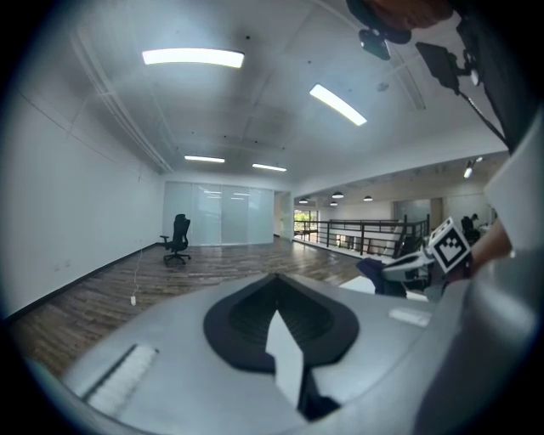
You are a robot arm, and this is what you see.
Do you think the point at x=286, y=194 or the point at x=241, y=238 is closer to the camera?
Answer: The point at x=241, y=238.
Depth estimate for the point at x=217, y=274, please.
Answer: Roughly 2.01 metres.
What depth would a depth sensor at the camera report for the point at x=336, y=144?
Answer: Roughly 3.20 metres.
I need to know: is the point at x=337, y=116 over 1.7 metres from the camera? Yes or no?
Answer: Yes.
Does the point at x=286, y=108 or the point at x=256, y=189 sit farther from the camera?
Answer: The point at x=256, y=189.
